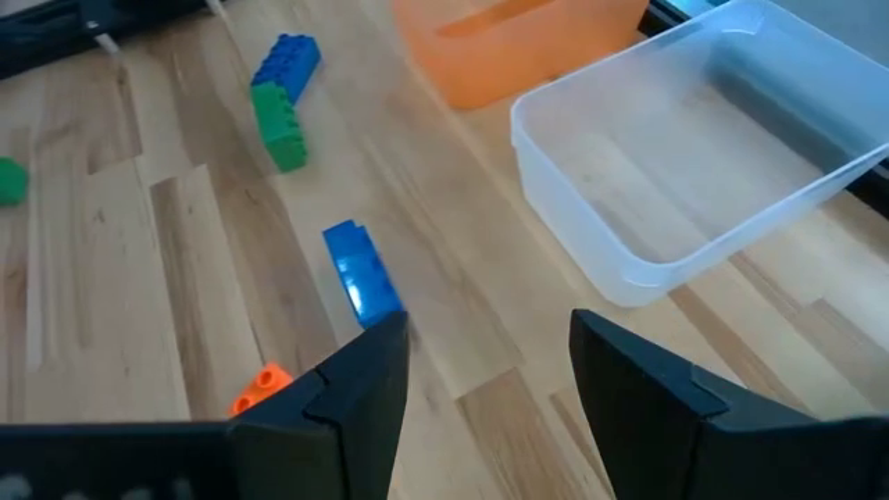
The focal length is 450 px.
If this photo were rotated 90 degrees counterclockwise, would the green studded plastic brick seen at column 275, row 117 be above or below the green block seen at column 14, row 174?
a. above
b. below
a
If you rotated the image a full 360 degrees, which side of the green block seen at column 14, row 174 would the green studded plastic brick seen at column 275, row 117 be on, right or left?
a. right
b. left
a
